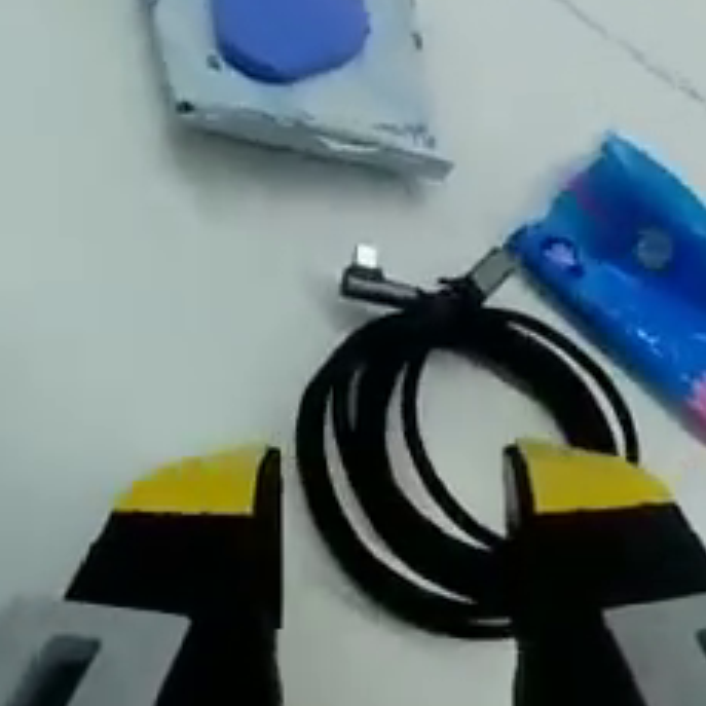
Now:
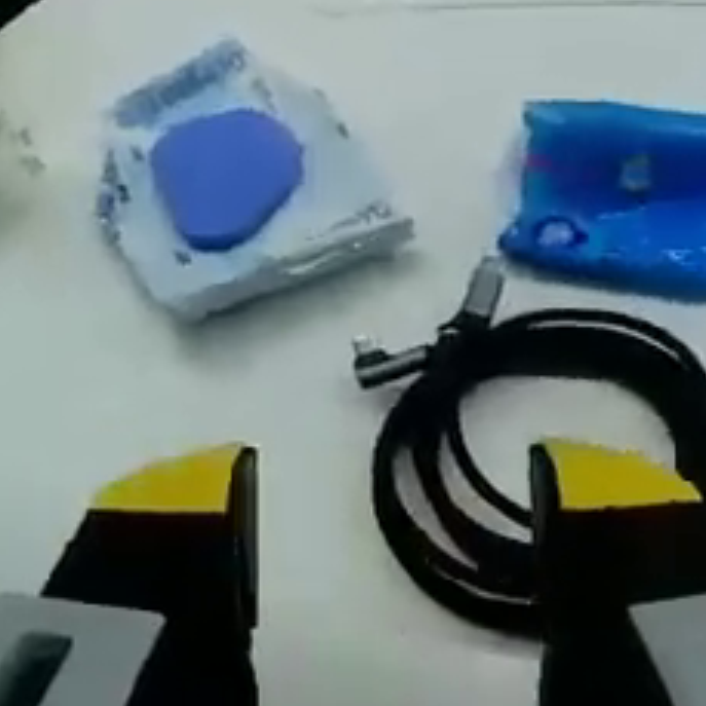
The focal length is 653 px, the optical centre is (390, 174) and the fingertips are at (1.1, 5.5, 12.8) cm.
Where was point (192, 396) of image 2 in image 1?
[165, 208]
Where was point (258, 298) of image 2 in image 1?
[270, 146]
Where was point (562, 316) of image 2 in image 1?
[542, 331]
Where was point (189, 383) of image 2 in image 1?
[166, 194]
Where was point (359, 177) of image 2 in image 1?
[414, 92]
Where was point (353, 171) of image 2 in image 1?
[410, 82]
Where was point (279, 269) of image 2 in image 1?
[316, 134]
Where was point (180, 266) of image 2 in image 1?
[208, 69]
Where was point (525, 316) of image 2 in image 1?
[513, 313]
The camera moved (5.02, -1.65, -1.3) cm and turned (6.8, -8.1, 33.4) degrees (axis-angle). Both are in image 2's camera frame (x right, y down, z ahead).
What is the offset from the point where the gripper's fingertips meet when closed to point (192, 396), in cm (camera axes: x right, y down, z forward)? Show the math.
Match in image 1: (165, 208)
Lens distortion: significant, but it mostly cancels in the depth
With the camera's turn undone = (165, 208) rotated by (-6.8, 8.1, -33.4) degrees = (332, 372)
Disparity in x = 332 - 192 = 140 px
Pixels from centre = 332 - 390 = -58 px
Depth = (focal length * move right - pixels from centre * move ahead) / disparity = (653 * 5.02 - (-58) * (-1.3)) / 140 = (3278.06 - 75.4) / 140 = 3202.66 / 140 = 22.9 cm
Right of the camera ~ -7.5 cm
Down from the camera ~ 8.4 cm
From the fingertips = (right, down, depth) - fingertips = (-7.5, 8.4, 22.9) - (1.1, 5.5, 12.8) = (-8.6, 2.9, 10.1) cm
Would closing now pinch that exact spot? no
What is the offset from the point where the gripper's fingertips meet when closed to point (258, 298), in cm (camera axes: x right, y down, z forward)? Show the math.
Match in image 1: (270, 146)
Lens distortion: small
With the camera's turn undone = (270, 146) rotated by (-6.8, 8.1, -33.4) degrees = (384, 263)
Disparity in x = 384 - 258 = 126 px
Pixels from centre = 384 - 390 = -6 px
Depth = (focal length * move right - pixels from centre * move ahead) / disparity = (653 * 5.02 - (-6) * (-1.3)) / 126 = (3278.06 - 7.8) / 126 = 3270.26 / 126 = 26.0 cm
Right of the camera ~ -5.4 cm
Down from the camera ~ 5.1 cm
From the fingertips = (right, down, depth) - fingertips = (-5.4, 5.1, 26.0) - (1.1, 5.5, 12.8) = (-6.5, -0.4, 13.2) cm
Would closing now pinch that exact spot? no
